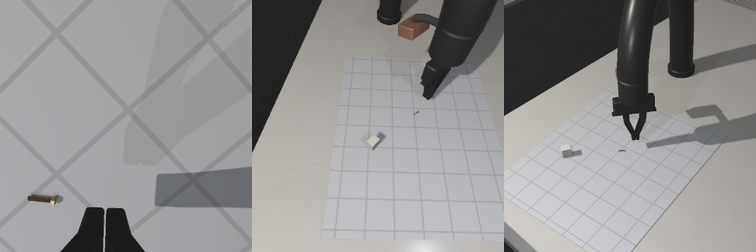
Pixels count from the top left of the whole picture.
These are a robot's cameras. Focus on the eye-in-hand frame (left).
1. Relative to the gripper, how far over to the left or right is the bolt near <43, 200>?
Left 3.9 cm
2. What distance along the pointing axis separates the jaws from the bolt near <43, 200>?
Around 3.5 cm
